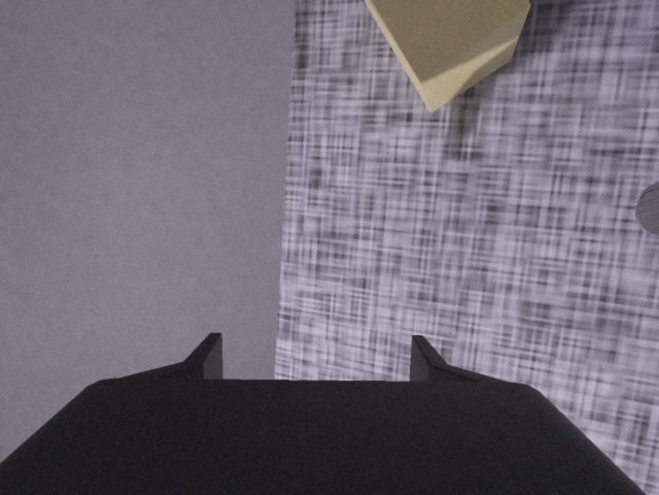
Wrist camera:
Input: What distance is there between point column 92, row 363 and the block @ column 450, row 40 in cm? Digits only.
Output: 182.2
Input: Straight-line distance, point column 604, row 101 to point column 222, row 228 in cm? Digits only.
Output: 124.3
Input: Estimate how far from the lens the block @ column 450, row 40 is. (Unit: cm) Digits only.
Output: 13.5
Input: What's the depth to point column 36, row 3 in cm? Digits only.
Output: 145.2
